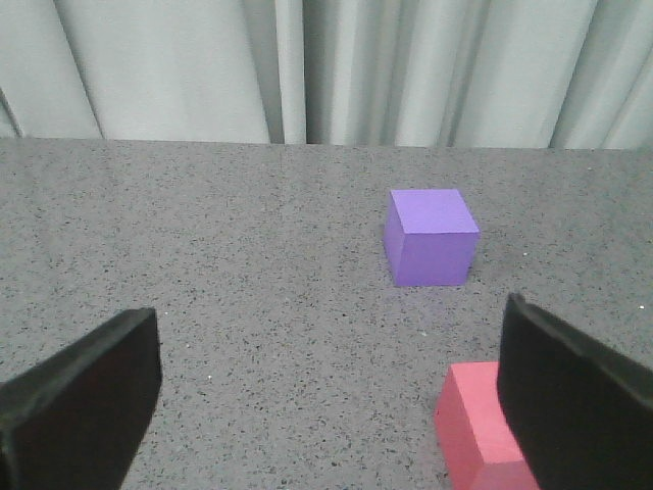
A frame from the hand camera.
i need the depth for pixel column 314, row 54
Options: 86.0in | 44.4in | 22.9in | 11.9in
22.9in
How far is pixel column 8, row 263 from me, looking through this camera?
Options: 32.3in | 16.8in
16.8in
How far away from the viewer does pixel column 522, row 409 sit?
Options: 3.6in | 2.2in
3.6in
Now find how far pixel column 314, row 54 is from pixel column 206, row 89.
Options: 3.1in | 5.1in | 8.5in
5.1in
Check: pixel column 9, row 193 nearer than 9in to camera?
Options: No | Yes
No
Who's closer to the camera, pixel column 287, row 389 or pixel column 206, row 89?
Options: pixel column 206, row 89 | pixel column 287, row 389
pixel column 287, row 389
